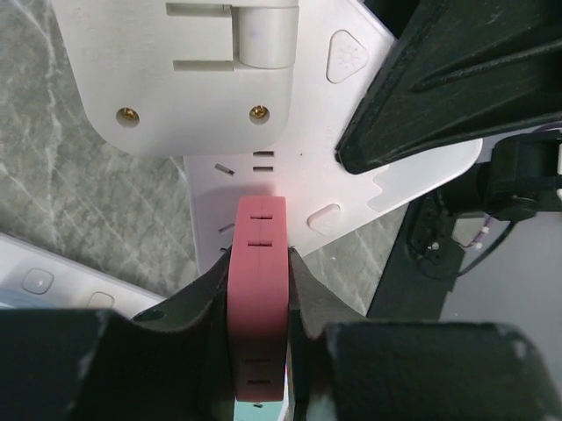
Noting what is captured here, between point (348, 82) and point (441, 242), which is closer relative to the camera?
point (348, 82)

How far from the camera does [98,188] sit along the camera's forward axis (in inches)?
10.79

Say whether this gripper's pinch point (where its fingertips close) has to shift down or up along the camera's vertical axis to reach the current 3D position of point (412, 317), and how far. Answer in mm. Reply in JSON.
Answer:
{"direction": "down", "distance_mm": 115}

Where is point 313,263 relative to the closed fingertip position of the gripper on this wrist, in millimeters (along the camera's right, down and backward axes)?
(41, 37, -218)

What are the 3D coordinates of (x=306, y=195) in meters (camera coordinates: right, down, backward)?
(0.011, -0.007, -0.139)

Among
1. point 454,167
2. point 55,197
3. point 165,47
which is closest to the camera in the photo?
point 165,47

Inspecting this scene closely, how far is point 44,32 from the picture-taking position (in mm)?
263

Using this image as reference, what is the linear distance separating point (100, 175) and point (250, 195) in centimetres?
19.4

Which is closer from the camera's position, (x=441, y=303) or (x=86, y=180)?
(x=86, y=180)

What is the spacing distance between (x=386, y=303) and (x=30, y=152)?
0.385 metres

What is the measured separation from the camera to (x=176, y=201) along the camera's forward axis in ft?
0.995

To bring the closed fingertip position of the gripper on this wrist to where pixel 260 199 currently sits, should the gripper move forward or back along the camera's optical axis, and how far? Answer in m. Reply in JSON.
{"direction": "back", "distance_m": 0.026}

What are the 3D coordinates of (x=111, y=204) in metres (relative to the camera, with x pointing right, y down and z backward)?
(-0.136, -0.006, -0.278)

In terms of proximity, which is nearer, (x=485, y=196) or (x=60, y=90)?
(x=60, y=90)

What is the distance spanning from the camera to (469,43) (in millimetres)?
97

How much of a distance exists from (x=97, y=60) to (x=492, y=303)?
23.59 inches

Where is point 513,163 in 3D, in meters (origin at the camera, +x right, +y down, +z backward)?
(0.246, -0.052, -0.358)

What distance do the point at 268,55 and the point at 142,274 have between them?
0.244m

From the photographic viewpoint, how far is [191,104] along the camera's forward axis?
9.4cm

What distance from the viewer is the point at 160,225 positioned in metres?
0.295

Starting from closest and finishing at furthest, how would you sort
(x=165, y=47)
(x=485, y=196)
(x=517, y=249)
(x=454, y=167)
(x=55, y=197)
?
(x=165, y=47) → (x=454, y=167) → (x=55, y=197) → (x=485, y=196) → (x=517, y=249)

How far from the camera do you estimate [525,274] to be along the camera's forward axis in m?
0.576

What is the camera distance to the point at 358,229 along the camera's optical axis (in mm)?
401

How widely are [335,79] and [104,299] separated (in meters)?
0.223

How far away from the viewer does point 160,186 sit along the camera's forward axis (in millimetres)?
297

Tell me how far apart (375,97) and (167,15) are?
2.54 inches

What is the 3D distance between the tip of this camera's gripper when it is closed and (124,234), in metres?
0.179
